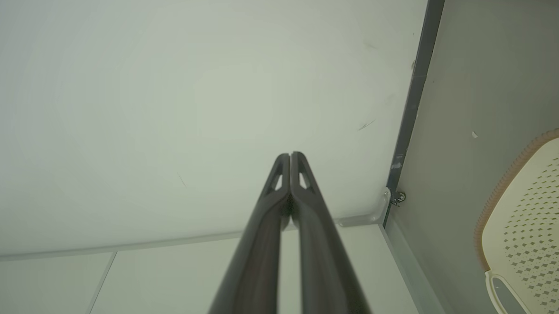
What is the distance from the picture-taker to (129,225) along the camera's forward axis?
29.57 inches

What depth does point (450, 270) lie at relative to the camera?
593 mm

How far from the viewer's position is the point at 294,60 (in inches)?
23.53

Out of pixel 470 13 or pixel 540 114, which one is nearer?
pixel 540 114

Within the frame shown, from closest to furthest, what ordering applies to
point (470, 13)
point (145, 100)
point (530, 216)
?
point (530, 216), point (470, 13), point (145, 100)

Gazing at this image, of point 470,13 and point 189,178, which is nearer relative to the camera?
point 470,13

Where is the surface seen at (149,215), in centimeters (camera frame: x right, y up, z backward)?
(-41.7, -18.7, -74.4)

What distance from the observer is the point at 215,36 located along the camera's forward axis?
0.587 metres

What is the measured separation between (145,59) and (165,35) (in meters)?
0.077

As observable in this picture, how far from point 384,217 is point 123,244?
0.935 metres

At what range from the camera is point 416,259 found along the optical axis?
0.726m

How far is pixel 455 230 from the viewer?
0.564 m

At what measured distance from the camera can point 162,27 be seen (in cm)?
56.8

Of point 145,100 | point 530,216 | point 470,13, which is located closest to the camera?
point 530,216

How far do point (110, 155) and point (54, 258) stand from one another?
502 millimetres

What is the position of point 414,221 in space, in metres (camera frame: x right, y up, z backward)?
(0.426, -0.204, -0.730)

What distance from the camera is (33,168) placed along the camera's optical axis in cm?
62.8

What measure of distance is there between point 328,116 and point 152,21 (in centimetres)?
49.2

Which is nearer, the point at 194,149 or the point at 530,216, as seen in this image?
the point at 530,216

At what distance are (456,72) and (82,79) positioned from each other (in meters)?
0.867

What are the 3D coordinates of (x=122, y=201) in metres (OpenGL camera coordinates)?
(-0.483, -0.138, -0.711)

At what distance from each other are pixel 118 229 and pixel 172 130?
0.392m

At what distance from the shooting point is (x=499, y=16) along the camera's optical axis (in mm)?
401
